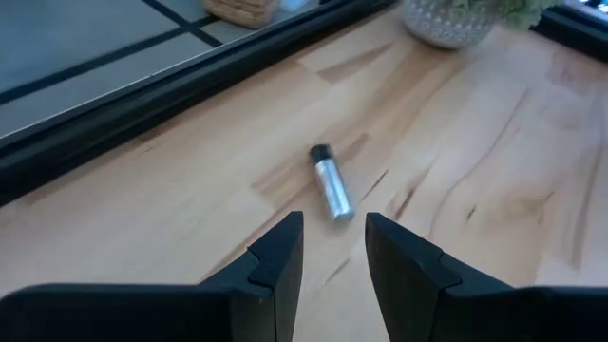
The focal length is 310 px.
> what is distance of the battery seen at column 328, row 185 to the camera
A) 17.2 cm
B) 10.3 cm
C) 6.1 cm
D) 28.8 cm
A) 17.2 cm
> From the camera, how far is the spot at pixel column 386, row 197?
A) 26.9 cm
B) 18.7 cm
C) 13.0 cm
B) 18.7 cm
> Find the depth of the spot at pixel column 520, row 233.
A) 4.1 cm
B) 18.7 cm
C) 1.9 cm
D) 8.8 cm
B) 18.7 cm
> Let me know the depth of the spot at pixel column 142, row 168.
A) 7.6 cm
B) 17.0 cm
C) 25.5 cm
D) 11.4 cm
B) 17.0 cm
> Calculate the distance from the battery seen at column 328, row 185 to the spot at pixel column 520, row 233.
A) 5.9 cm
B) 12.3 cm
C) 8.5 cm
B) 12.3 cm
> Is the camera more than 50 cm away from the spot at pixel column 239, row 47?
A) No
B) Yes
A) No
